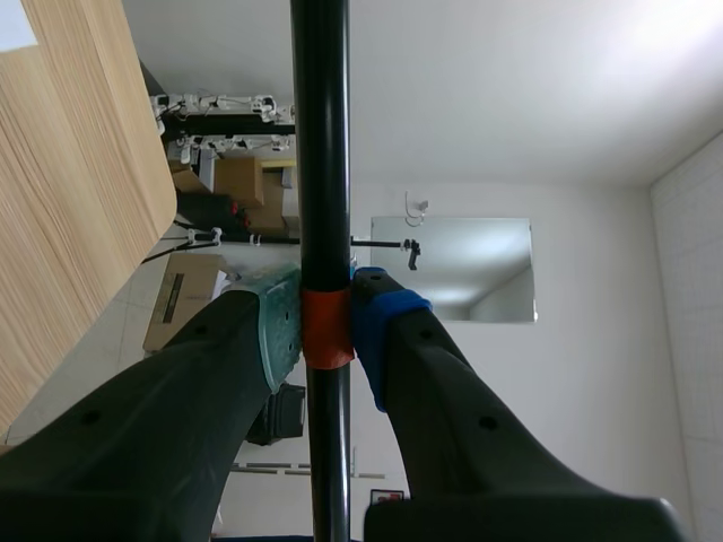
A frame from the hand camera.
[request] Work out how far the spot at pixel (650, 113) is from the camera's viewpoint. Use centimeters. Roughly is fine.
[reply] 188cm
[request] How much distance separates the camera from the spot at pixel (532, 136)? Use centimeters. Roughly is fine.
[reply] 211cm
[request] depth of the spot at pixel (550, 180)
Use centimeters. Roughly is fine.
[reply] 253cm
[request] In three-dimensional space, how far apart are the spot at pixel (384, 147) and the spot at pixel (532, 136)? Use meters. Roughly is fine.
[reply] 0.73m
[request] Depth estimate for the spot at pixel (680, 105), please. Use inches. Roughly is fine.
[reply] 71in
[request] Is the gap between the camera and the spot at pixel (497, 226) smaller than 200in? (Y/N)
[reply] Y
